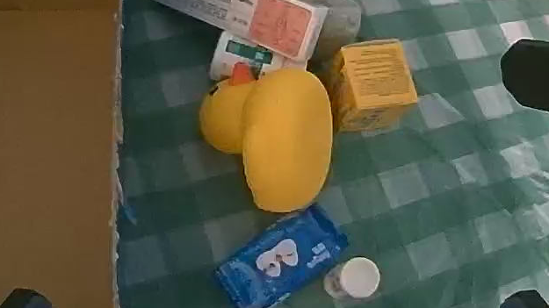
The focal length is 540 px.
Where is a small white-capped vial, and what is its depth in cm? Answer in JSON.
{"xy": [355, 278], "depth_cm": 33.9}
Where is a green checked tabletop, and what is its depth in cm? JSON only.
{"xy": [452, 107], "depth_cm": 41.3}
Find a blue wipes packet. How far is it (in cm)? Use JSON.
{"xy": [281, 261], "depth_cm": 33.2}
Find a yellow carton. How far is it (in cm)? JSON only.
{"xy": [371, 83], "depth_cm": 35.1}
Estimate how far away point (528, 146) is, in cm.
41.4
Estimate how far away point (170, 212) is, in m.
0.362
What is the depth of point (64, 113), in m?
0.360
